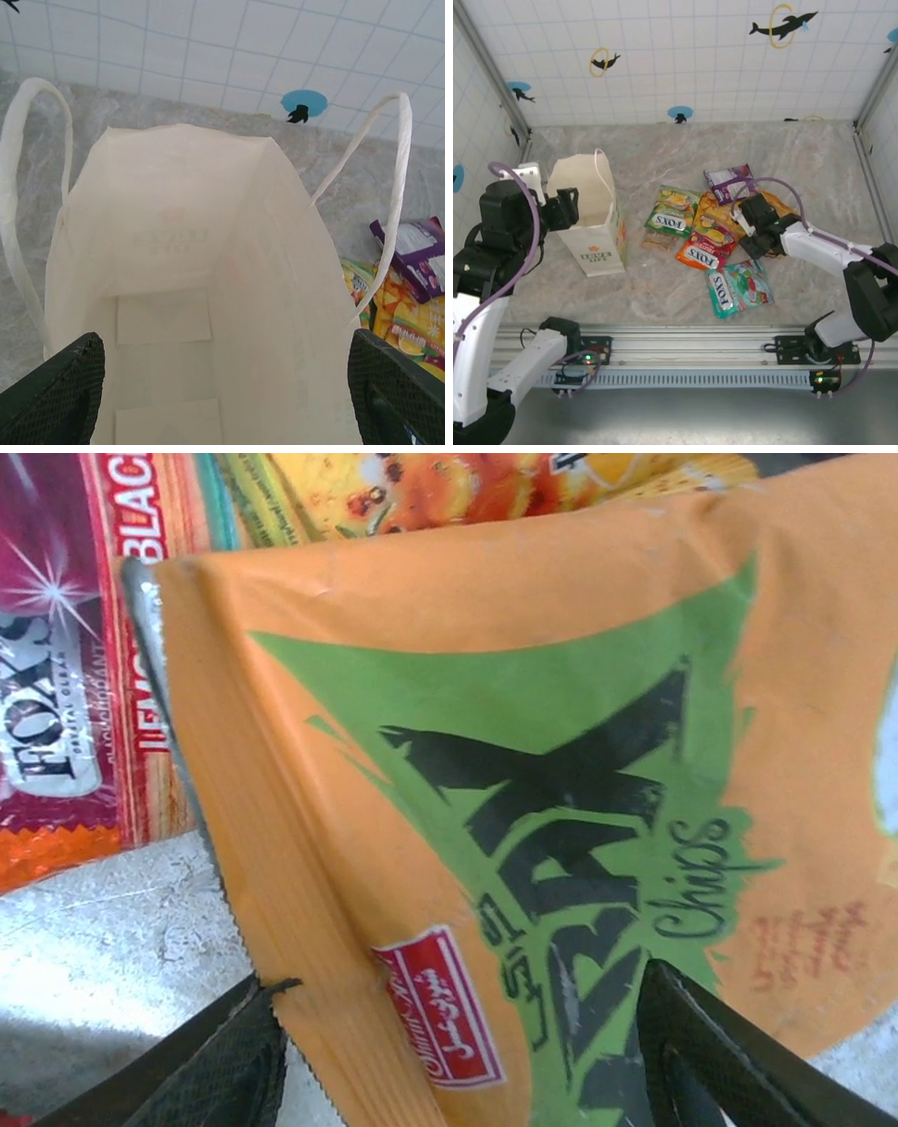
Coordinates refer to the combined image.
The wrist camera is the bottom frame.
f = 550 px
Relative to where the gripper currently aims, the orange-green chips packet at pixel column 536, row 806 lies 0.5 inches to the right and 1.2 inches up.
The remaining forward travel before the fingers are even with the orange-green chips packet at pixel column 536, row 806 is 0.5 inches.
